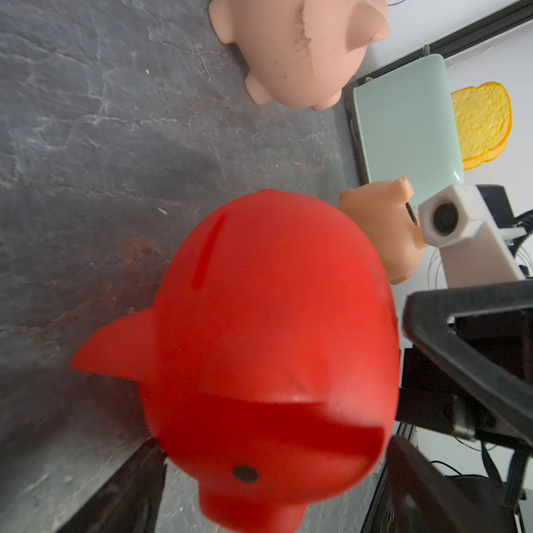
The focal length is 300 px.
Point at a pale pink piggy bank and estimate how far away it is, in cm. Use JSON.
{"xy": [302, 41], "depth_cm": 20.3}
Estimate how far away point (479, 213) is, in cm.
17.9
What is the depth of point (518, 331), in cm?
12.3
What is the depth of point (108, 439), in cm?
11.6
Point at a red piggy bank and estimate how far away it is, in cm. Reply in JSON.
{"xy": [257, 354], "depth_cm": 7.2}
